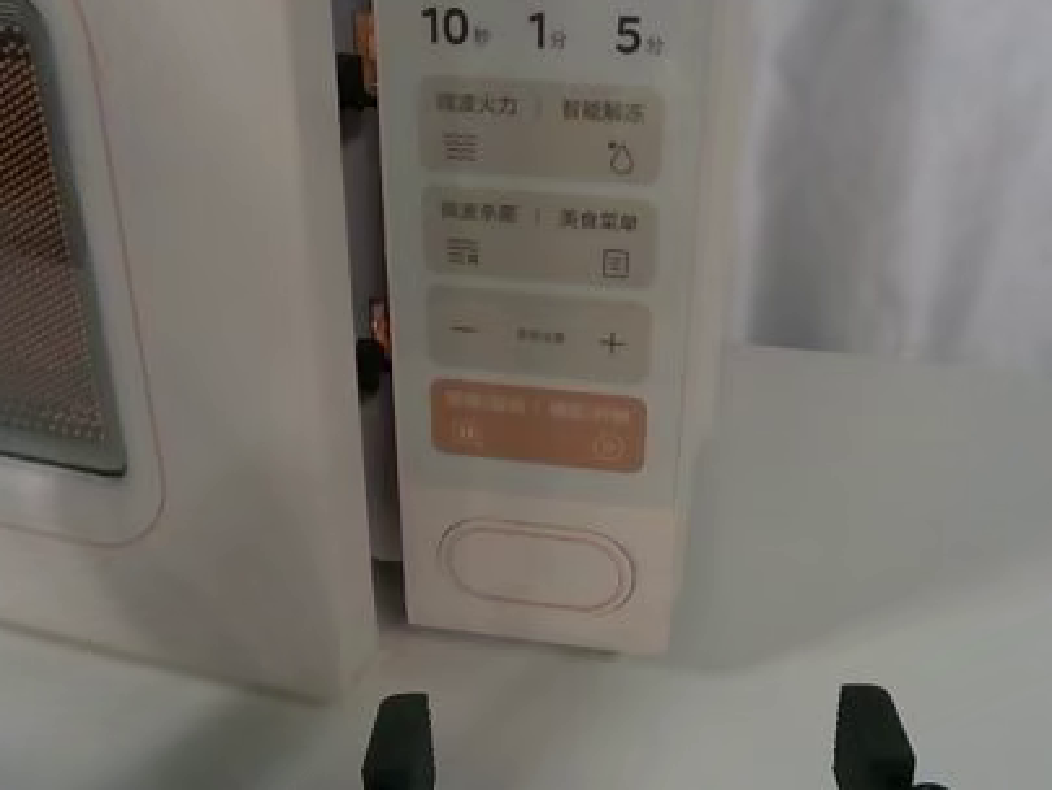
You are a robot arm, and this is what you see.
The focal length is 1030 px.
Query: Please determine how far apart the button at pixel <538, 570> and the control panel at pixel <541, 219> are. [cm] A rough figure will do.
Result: 11 cm
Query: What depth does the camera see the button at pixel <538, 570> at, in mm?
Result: 297 mm
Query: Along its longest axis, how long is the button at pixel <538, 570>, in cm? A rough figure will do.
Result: 6 cm
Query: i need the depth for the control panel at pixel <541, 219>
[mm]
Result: 251 mm
